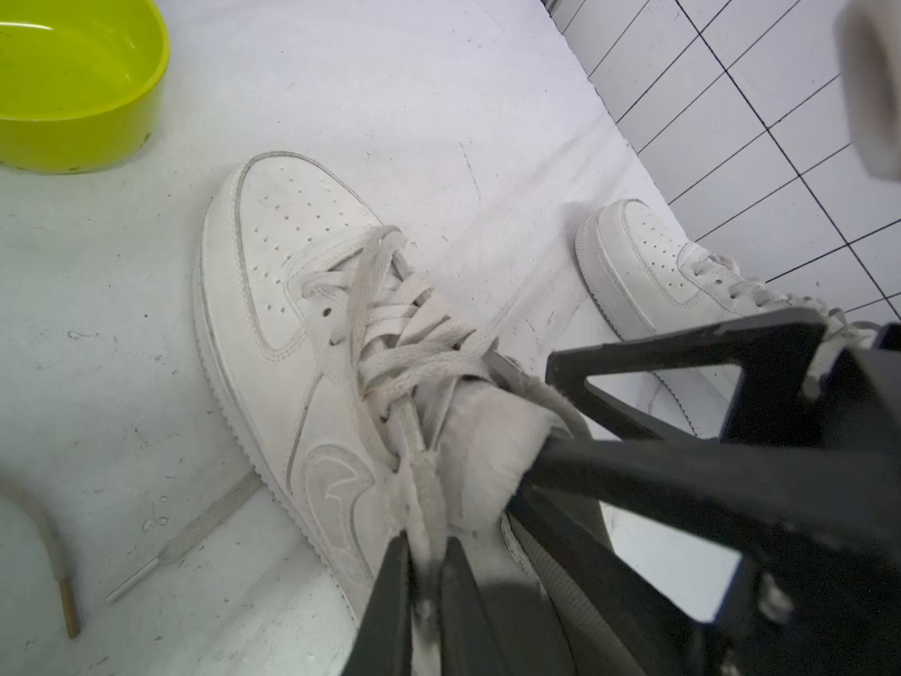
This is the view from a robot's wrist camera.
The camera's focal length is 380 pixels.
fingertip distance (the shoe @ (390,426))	3 cm.
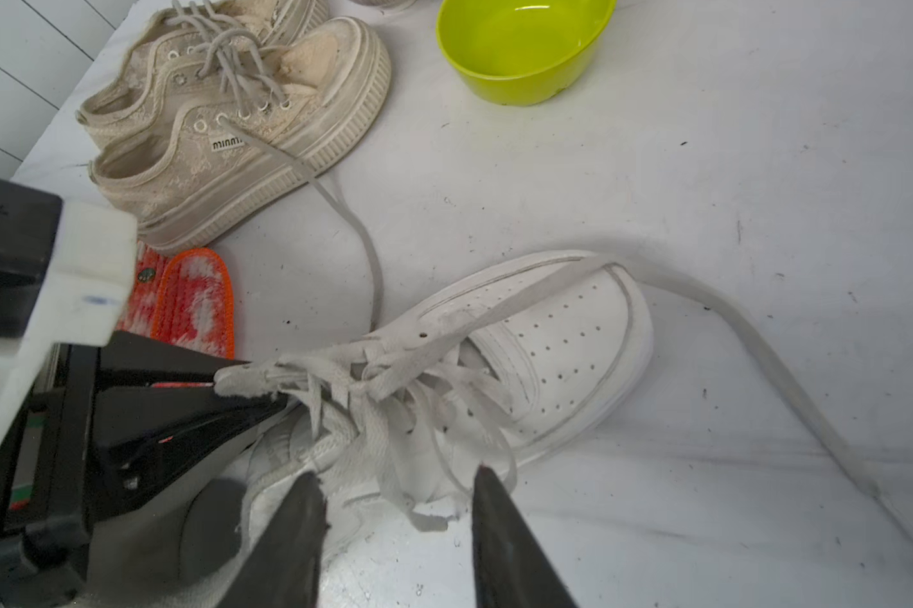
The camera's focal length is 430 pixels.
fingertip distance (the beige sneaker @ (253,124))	29 cm.
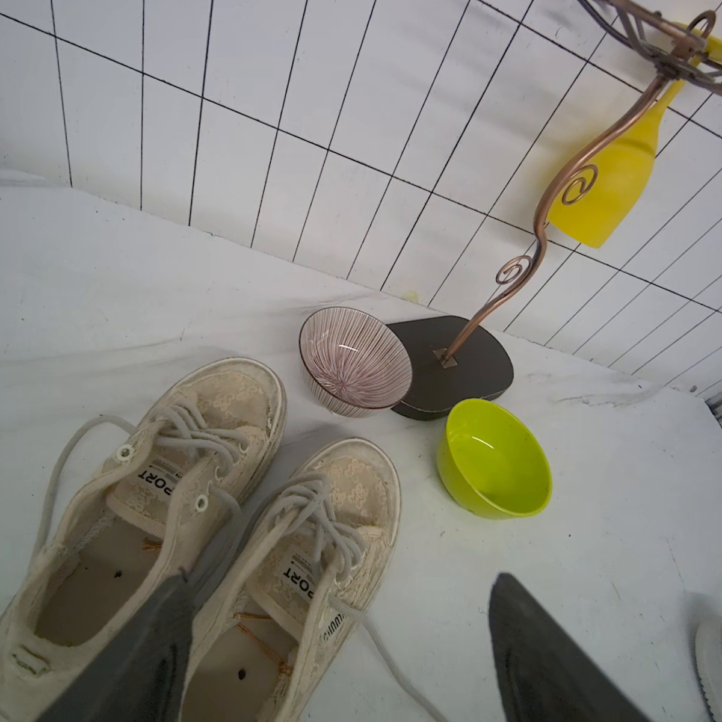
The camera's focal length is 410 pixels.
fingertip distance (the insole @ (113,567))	20 cm.
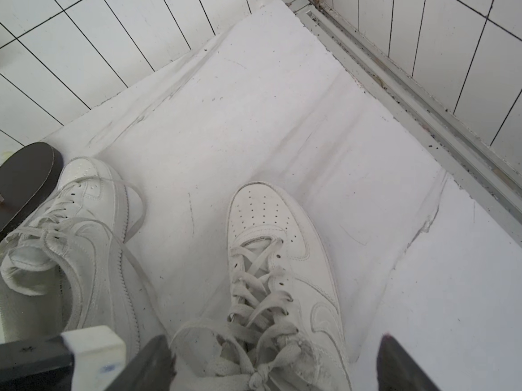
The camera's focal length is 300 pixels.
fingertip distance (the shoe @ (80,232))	32 cm.
